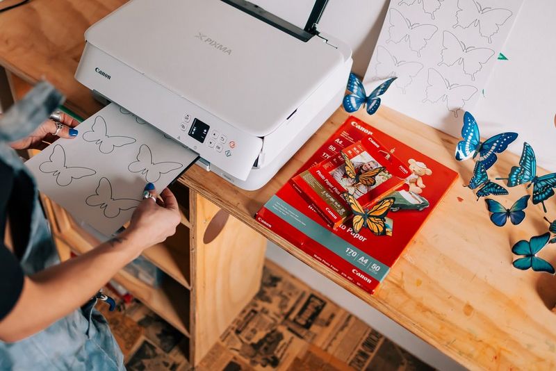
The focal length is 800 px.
The span of the blue butterfly cutout located at <479, 146> from edge to edge is 0.09 metres.
The depth of the teal butterfly cutout located at <507, 212> is 1.43 metres.
Along the camera's viewing axis, the blue butterfly cutout located at <479, 146> is 1.51 metres out.
The estimated distance from the blue butterfly cutout located at <479, 146> to the printer front panel located at <169, 113> is 0.59 metres.
